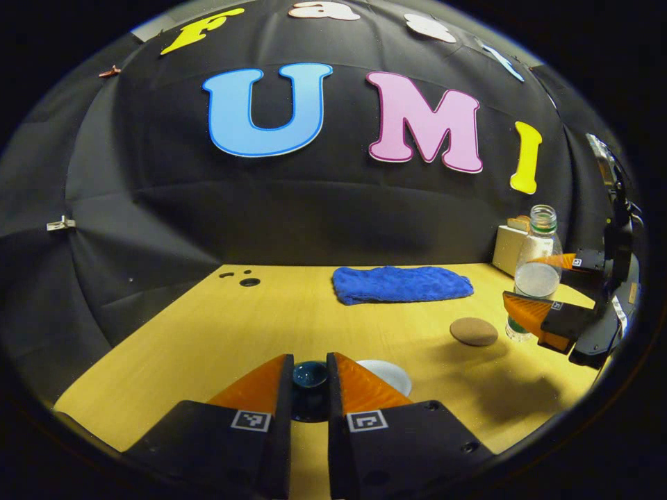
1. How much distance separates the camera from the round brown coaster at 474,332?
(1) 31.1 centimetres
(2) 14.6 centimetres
1
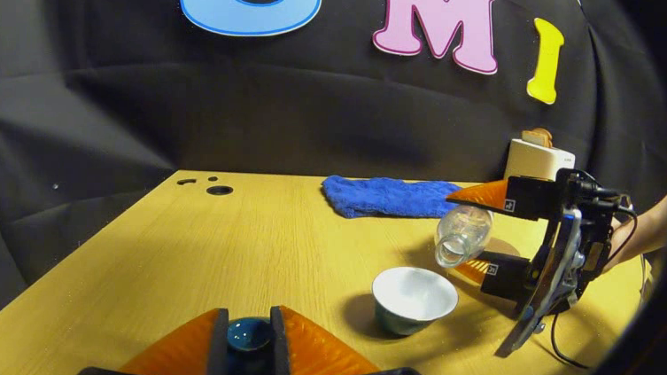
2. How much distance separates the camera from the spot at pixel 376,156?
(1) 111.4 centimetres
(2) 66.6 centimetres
2
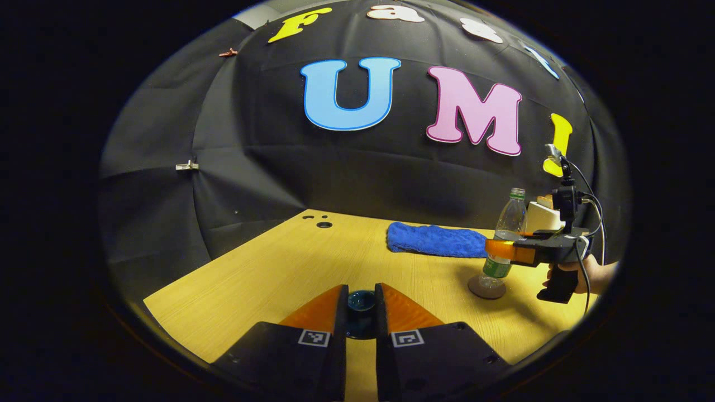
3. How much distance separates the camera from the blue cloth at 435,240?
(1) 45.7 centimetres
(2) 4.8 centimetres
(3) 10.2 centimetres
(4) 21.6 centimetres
1
